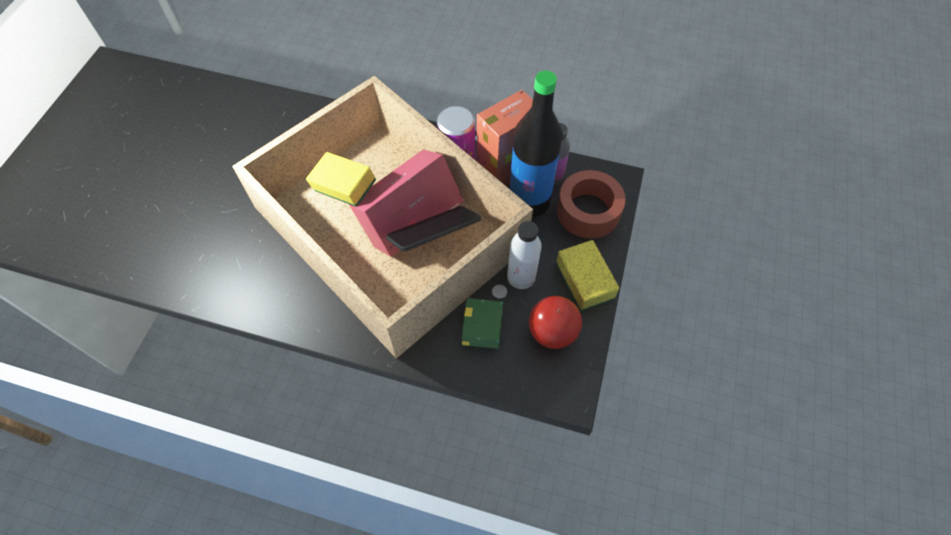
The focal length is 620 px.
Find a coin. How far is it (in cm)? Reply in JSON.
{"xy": [499, 291], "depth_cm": 105.2}
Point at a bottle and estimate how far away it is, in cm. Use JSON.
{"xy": [537, 148], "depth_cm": 96.0}
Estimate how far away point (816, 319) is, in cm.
176.6
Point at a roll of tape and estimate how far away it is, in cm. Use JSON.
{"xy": [596, 189], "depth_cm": 113.1}
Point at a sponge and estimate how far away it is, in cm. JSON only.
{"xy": [342, 179], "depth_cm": 100.4}
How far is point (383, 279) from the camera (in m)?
1.062
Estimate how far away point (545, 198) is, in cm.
108.5
